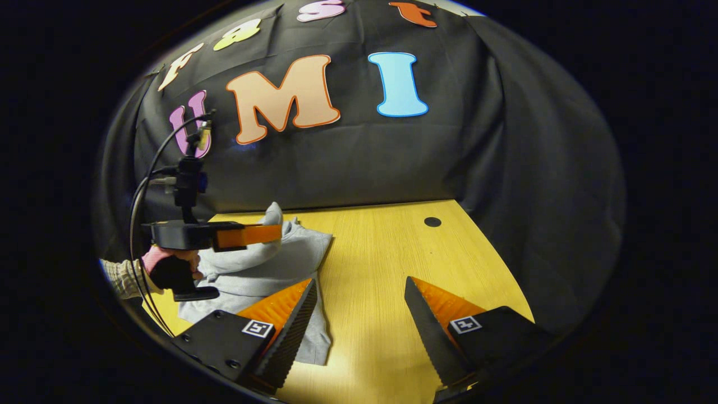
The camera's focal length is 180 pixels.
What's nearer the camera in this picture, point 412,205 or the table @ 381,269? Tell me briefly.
The table @ 381,269 is in front.

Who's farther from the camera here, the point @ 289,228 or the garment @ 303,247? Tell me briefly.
Farther: the point @ 289,228

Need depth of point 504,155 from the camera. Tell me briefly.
Looks like 569 mm.

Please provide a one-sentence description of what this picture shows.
A fisheye view shows the jaws of a gripper over a yellowish wooden table with a piece of grey fabric on it, while a hand holds another gripper at the left and colourful letters hang on a black cloth behind.

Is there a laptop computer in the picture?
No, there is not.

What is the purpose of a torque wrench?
A torque wrench is used to tighten a fastener to a specified torque.

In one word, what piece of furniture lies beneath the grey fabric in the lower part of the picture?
Table

